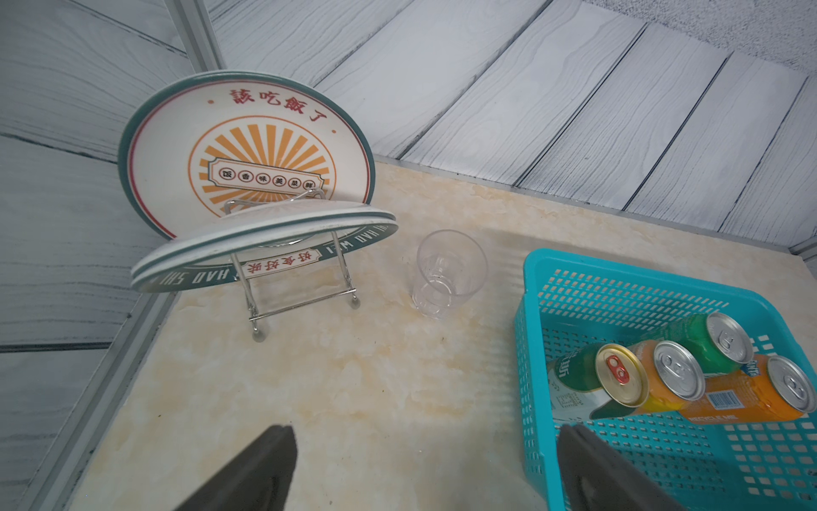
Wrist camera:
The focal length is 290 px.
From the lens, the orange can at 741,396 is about 30.6 cm away.
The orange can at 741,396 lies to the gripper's right.
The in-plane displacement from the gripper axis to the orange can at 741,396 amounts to 34.9 cm right and 16.4 cm down.
